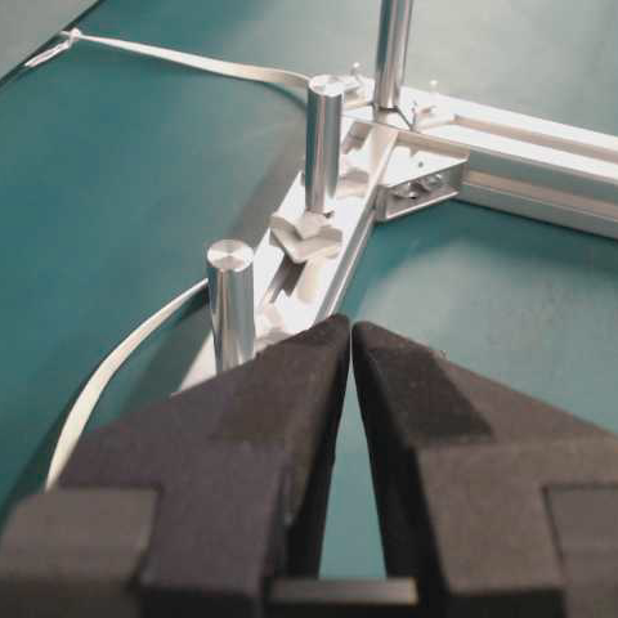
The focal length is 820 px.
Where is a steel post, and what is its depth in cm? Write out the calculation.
Location: (232, 303)
Endpoints: (209, 305), (252, 305)
Span in pixels = 252 - 209 = 43 px
True span ≈ 1.1 cm
Distance from the camera = focal length * true span / span in pixels = 820 * 1.1 / 43 = 21.0 cm
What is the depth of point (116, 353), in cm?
27.8
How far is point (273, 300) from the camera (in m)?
0.27
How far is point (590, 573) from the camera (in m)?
0.07
